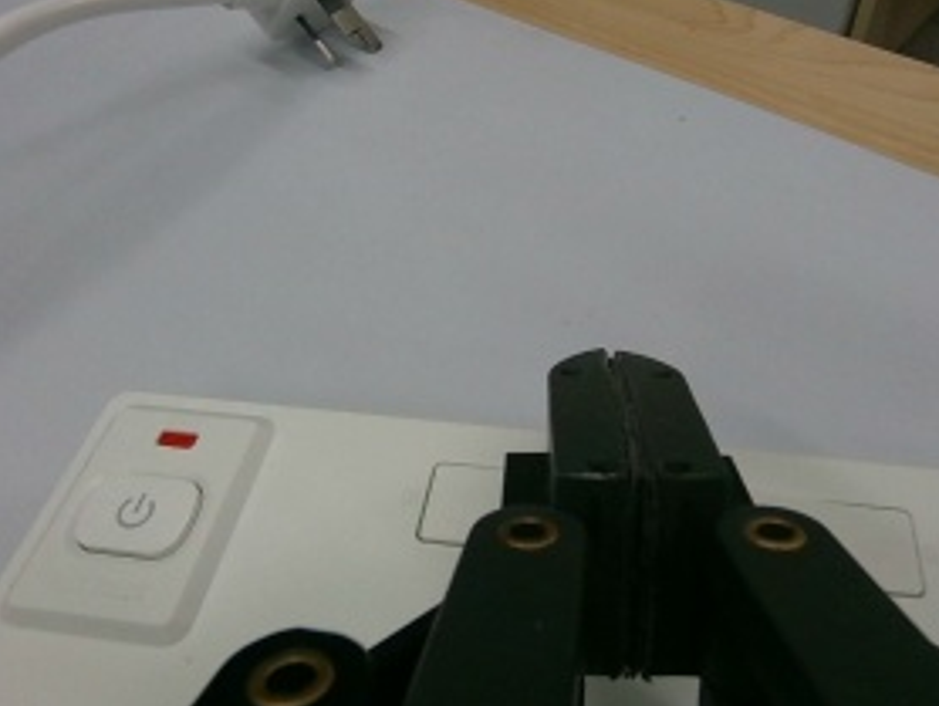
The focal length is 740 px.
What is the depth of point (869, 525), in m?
0.109
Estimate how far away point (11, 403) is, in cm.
16.1
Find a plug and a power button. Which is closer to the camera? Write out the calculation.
Plug: at (322, 5), depth ≈ 23.5 cm
Power button: at (136, 508), depth ≈ 11.3 cm
Comparison: 11.3 < 23.5
Answer: power button
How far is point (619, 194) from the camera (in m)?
0.198
